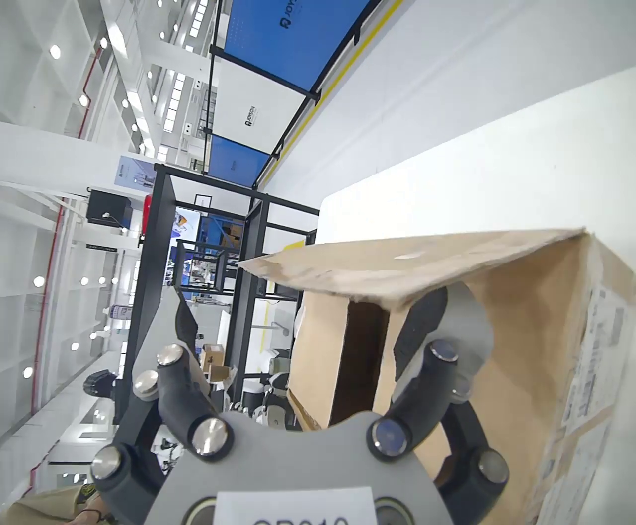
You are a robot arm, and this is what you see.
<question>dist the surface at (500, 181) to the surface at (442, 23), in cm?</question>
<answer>My estimate is 167.1 cm.</answer>
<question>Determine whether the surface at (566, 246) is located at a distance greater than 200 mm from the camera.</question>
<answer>no</answer>
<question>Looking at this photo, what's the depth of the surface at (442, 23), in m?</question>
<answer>Approximately 1.244 m.</answer>
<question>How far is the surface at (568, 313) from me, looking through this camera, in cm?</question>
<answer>10.5 cm from the camera.</answer>
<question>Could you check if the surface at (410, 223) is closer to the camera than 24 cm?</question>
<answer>no</answer>
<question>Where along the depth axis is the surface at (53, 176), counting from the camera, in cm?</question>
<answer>263.8 cm, roughly.</answer>
